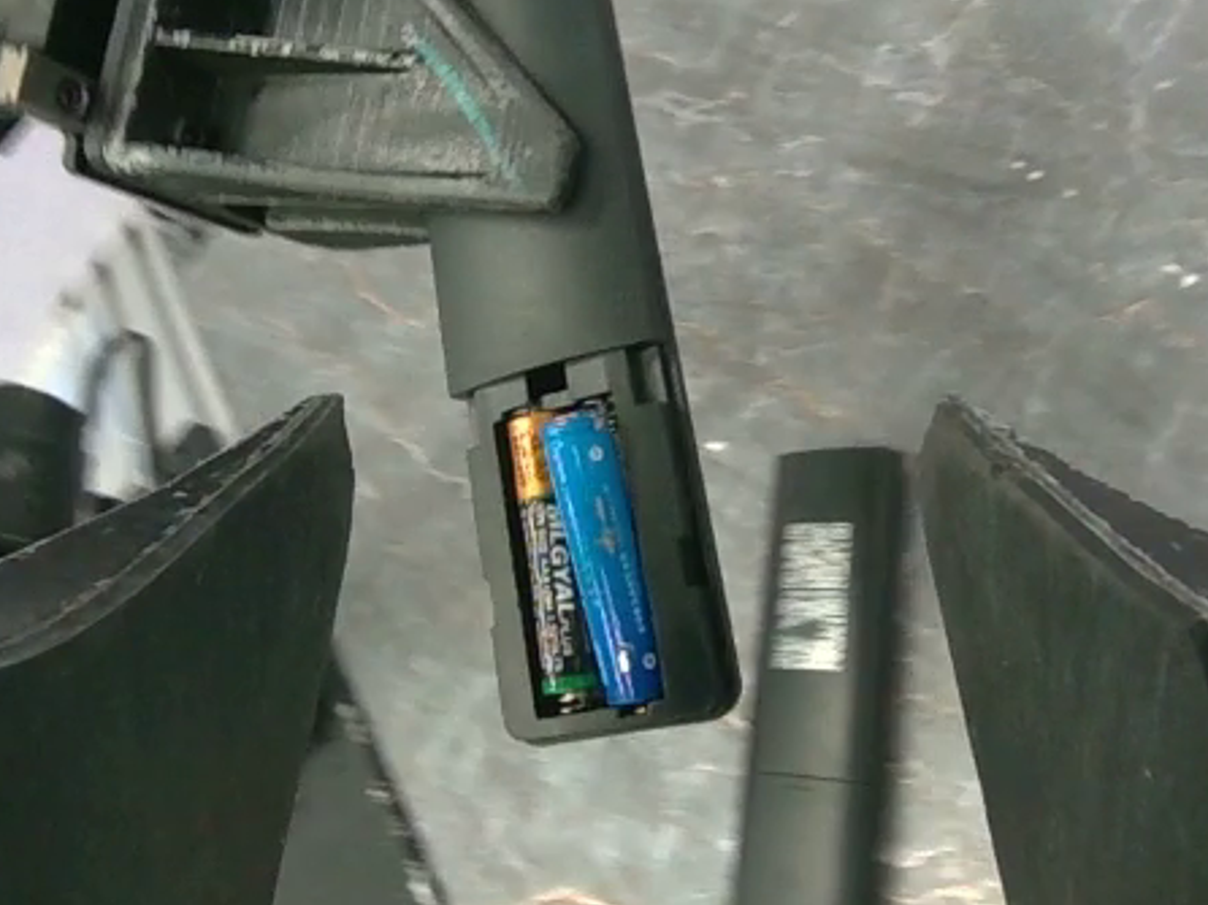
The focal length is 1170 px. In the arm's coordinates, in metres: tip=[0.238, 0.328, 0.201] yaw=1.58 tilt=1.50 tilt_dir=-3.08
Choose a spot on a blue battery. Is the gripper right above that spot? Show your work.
Blue battery: at (578, 432)
Going straight down, the gripper lands at: (1101, 725)
Error right in the image: about -0.021 m
Error up in the image: about 0.010 m
Image right, in the arm's axes = (cos(yaw), sin(yaw)) = (cos(1.58), sin(1.58)) = (-0.009, 1.000)
Image up, in the arm's axes = (-sin(yaw), cos(yaw)) = (-1.000, -0.009)
Move = error right * image right + error up * image up = -0.021 * (-0.009, 1.000) + 0.010 * (-1.000, -0.009) = (-0.010, -0.021) m
Target = tip + move = (0.238, 0.328) + (-0.010, -0.021) = (0.228, 0.307) m
Distance to move = sqrt((-0.010)^2 + (-0.021)^2) = 0.023 m
Lined up (within 0.02 m)? 0.023 >= 0.02, so no
